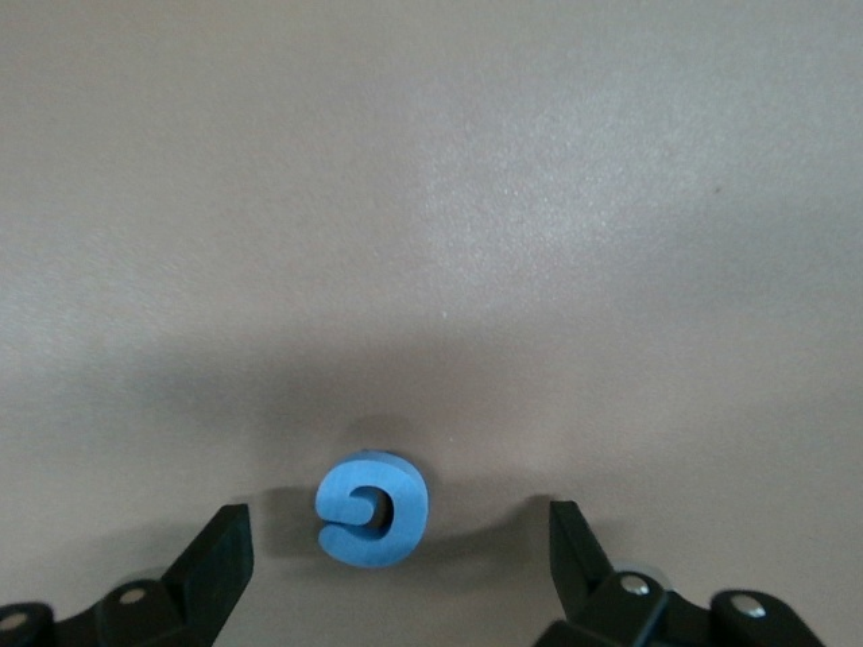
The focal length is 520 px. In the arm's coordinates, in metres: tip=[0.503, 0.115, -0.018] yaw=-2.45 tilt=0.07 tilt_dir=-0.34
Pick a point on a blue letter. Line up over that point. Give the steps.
Blue letter: at (371, 508)
Going straight down, the gripper lands at: (400, 515)
Error right in the picture ≈ -0.007 m
Error up in the picture ≈ 0.009 m
Picture right, in the arm's axes = (cos(yaw), sin(yaw)) = (cos(-2.45), sin(-2.45)) = (-0.770, -0.638)
Picture up, in the arm's axes = (-sin(yaw), cos(yaw)) = (0.638, -0.770)
Move = error right × picture right + error up × picture up = -0.007 × (-0.770, -0.638) + 0.009 × (0.638, -0.770) = (0.011, -0.002) m
New position = tip + move = (0.503, 0.115) + (0.011, -0.002) = (0.514, 0.113) m
Distance to move = √(0.011² + (-0.002)²) = 0.011 m
Lined up before the move (within 0.02 m)? 0.011 < 0.02, so yes
